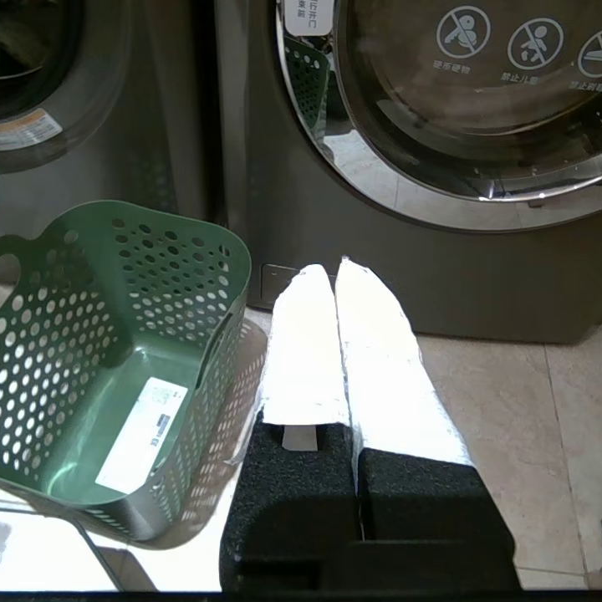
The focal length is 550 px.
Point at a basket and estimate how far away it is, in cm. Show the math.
Location: (169, 277)
Endpoints: (28, 494), (141, 207)
Apparent size = √((141 − 28)² + (494 − 207)²) = 308 px
Real size ≈ 44.3 cm
Distance from the camera = focal length × real size ÷ apparent size = 550 × 44.3 ÷ 308 = 79.1 cm
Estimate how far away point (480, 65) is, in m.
0.587
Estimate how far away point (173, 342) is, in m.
0.962
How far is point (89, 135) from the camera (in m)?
0.737
